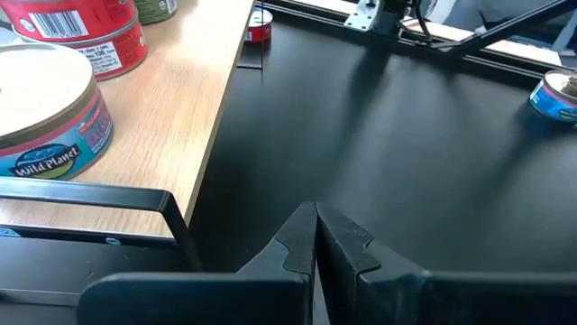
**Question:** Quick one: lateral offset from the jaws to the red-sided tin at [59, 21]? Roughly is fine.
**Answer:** Left 16 centimetres

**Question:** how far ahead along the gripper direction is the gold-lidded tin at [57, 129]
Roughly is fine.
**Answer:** 5 centimetres

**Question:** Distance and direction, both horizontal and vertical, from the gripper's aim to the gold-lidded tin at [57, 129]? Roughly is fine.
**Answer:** Left 13 centimetres, then up 2 centimetres

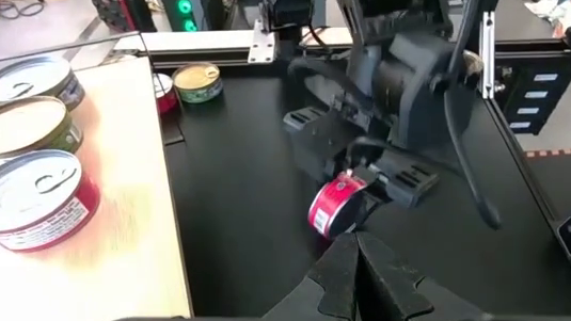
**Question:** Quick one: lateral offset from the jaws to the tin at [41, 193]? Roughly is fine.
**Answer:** Left 25 centimetres

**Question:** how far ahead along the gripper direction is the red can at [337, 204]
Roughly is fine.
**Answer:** 21 centimetres

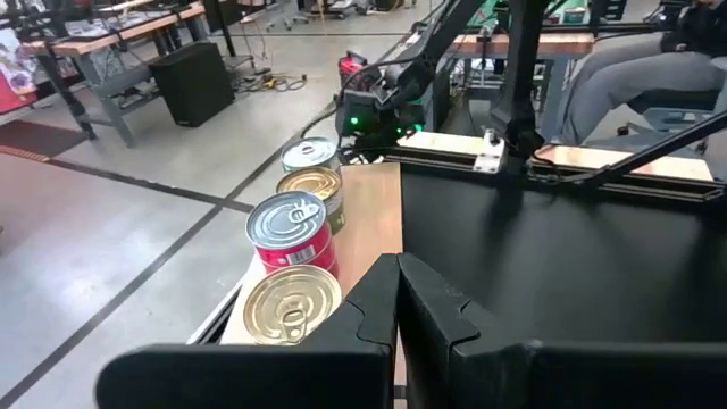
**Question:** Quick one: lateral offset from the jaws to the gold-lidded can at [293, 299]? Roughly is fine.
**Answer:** Left 7 centimetres

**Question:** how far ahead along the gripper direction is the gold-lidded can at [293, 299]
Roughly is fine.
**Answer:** 18 centimetres

